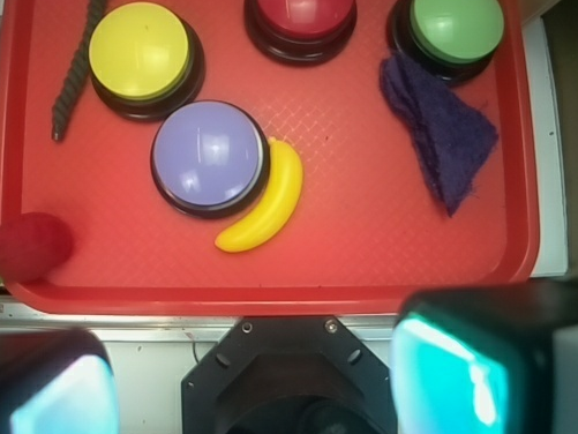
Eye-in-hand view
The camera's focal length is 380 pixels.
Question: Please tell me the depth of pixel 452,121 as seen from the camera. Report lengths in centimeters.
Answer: about 29.1 cm

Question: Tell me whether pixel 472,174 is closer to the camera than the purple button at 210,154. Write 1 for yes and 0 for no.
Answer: 0

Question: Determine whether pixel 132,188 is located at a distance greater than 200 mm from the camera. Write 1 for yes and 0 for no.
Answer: 1

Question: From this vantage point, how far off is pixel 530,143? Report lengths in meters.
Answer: about 0.300 m

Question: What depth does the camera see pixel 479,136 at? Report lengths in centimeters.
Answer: about 29.9 cm

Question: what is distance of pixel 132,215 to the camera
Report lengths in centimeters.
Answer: about 27.9 cm

